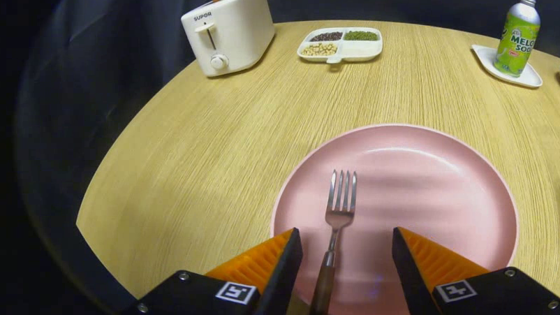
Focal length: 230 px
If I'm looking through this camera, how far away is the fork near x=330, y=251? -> Approximately 150 millimetres
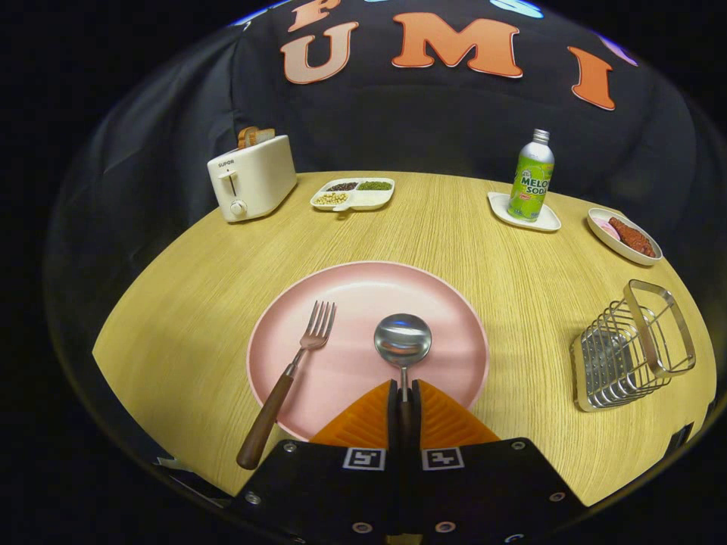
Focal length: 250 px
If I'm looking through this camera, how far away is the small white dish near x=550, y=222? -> Approximately 358 millimetres
